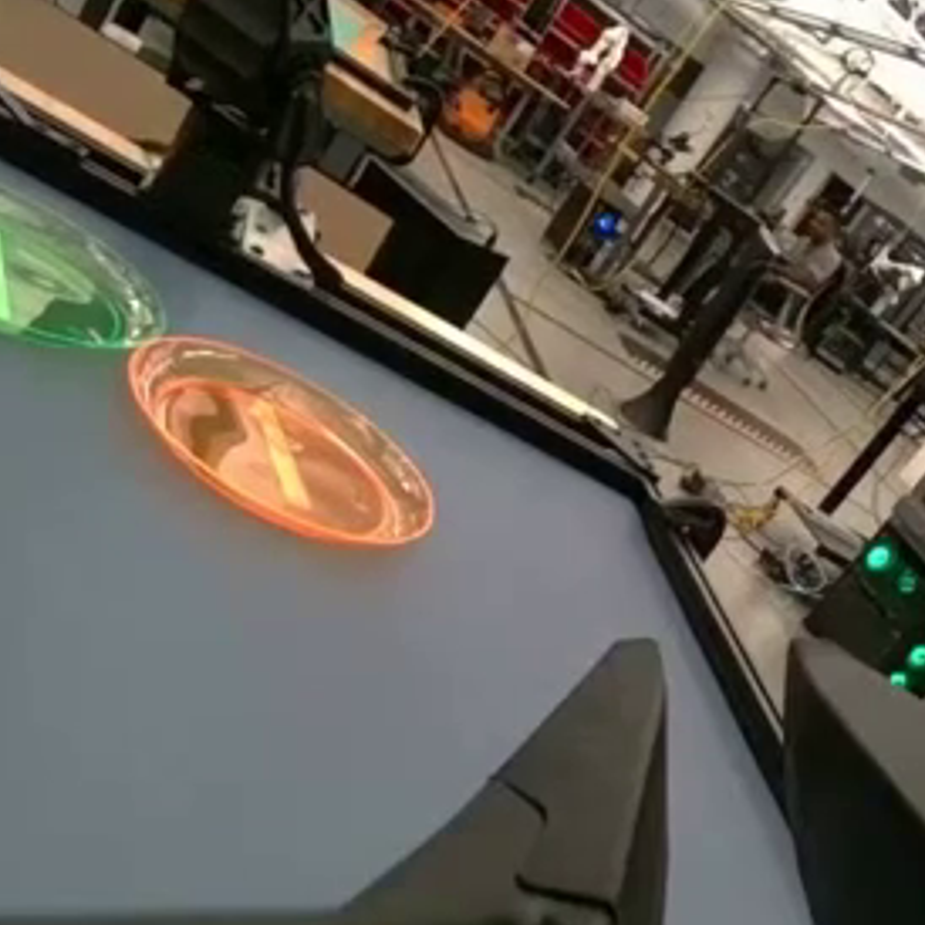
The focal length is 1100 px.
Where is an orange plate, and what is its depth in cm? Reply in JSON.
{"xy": [271, 440], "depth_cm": 57.3}
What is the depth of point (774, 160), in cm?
524.5
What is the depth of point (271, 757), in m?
0.372
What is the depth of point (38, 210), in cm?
61.7
